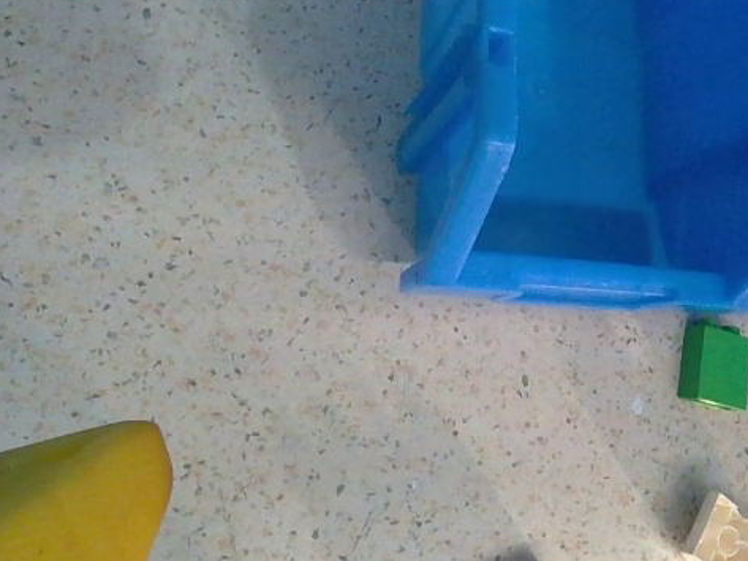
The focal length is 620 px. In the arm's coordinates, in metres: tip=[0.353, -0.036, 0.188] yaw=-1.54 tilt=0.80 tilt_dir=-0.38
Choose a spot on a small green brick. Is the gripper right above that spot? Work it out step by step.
Small green brick: at (714, 362)
Where the gripper would land: (310, 412)
Offset right in the picture: about 0.197 m
Offset up in the picture: about 0.024 m
Picture right, in the arm's axes = (cos(yaw), sin(yaw)) = (cos(-1.54), sin(-1.54)) = (0.031, -1.000)
Picture up, in the arm's axes = (-sin(yaw), cos(yaw)) = (1.000, 0.031)
Move = offset right * picture right + offset up * picture up = 0.197 * (0.031, -1.000) + 0.024 * (1.000, 0.031) = (0.030, -0.196) m
New position = tip + move = (0.353, -0.036) + (0.030, -0.196) = (0.383, -0.232) m
Distance to move = sqrt(0.030^2 + (-0.196)^2) = 0.198 m
Lined up (within 0.02 m)? 0.198 >= 0.02, so no
